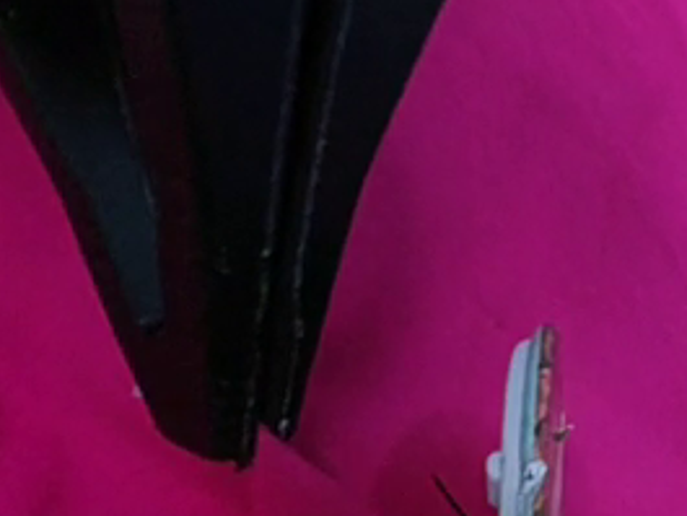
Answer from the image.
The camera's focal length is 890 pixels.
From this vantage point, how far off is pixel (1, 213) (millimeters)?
139mm.
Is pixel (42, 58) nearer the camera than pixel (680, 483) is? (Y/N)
Y.
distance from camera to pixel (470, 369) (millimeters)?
159mm.
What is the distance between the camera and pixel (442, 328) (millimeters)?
162mm.
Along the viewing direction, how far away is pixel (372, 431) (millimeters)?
145mm.
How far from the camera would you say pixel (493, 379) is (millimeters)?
160mm.
